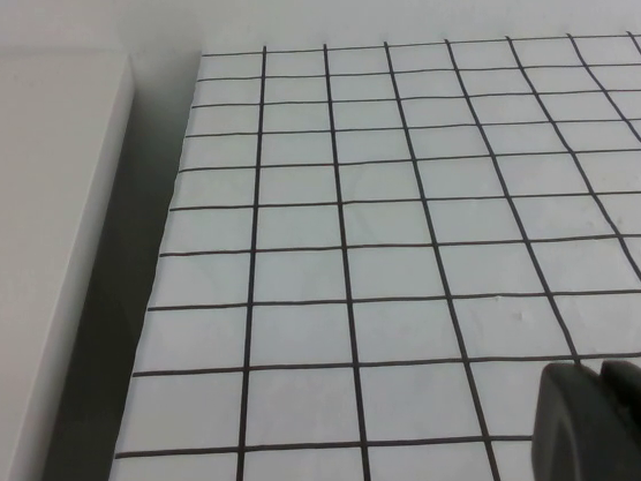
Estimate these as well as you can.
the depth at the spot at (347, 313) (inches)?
13.7 inches
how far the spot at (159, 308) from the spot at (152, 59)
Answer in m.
0.303 meters
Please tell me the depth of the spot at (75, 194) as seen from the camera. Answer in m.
0.432 meters
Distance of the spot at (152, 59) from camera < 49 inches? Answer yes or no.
yes
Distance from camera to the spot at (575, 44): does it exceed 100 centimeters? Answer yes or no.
no
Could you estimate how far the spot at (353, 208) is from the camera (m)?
0.414 meters
